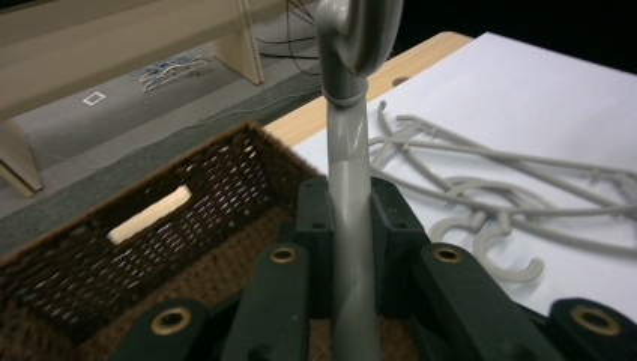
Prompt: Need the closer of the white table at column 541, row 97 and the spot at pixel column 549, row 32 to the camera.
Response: the white table at column 541, row 97

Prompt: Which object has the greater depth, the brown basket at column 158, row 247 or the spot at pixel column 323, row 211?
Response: the brown basket at column 158, row 247

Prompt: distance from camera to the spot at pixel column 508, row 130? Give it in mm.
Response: roughly 479 millimetres

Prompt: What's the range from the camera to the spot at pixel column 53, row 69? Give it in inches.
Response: roughly 49.5 inches

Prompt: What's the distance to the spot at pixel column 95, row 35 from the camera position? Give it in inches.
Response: roughly 50.3 inches

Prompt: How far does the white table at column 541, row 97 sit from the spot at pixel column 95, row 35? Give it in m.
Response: roughly 1.519 metres

